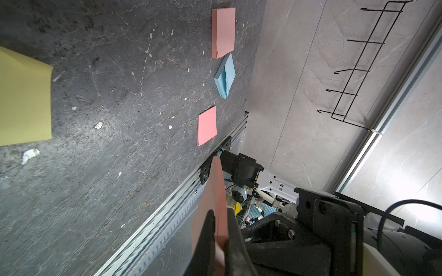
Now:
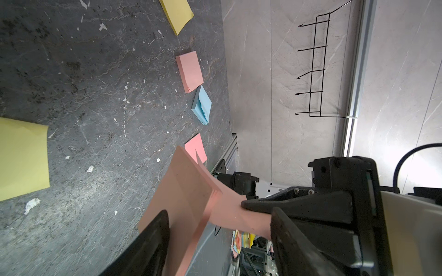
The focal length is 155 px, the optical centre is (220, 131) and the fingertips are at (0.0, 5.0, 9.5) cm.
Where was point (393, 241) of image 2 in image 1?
out of view
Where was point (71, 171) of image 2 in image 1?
[77, 124]
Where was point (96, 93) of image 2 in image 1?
[115, 34]
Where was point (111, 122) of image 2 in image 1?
[128, 75]
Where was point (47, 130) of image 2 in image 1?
[51, 70]
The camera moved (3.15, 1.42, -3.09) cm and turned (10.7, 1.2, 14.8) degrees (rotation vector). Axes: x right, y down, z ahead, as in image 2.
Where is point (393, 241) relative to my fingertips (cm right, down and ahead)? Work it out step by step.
Same point in image 1: out of view, so can't triangulate
Depth ≈ 9.5 cm
Right of the camera ≈ 10.6 cm
Down from the camera ≈ 6.3 cm
Offset = (right, down, depth) − fingertips = (10.6, 6.3, 9.5) − (0.0, 5.0, 9.5) = (10.6, 1.3, 0.0) cm
Between the fingers? no
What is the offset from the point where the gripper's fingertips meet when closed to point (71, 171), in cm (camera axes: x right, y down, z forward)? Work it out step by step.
Same point in image 1: (77, 124)
Lens distortion: small, but non-square pixels can throw off triangulation
Depth ≈ 16.7 cm
Right of the camera ≈ -16.1 cm
Down from the camera ≈ 4.0 cm
Offset = (right, down, depth) − fingertips = (-16.1, 4.0, 16.7) − (0.0, 5.0, 9.5) = (-16.1, -1.0, 7.2) cm
Between the fingers? no
